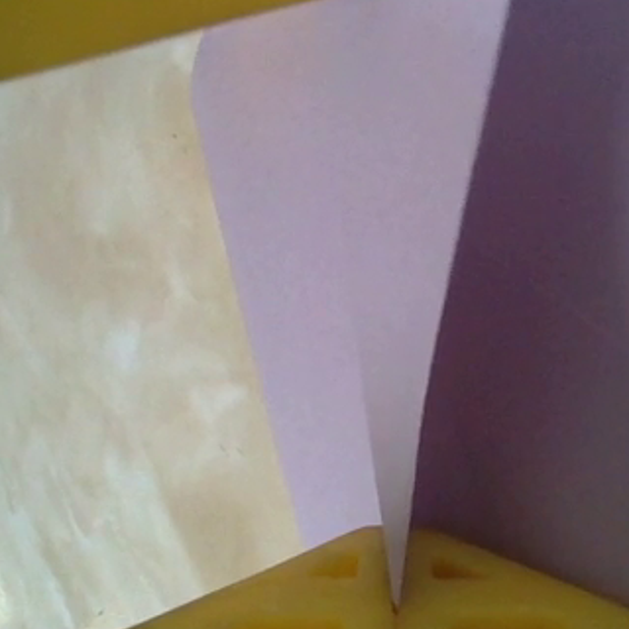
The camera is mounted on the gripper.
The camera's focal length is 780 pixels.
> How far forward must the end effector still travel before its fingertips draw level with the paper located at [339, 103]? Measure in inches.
About 1.1 inches.
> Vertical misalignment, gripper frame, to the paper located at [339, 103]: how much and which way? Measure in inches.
Up 2.0 inches.
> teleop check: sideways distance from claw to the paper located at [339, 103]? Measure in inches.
Left 0.3 inches.
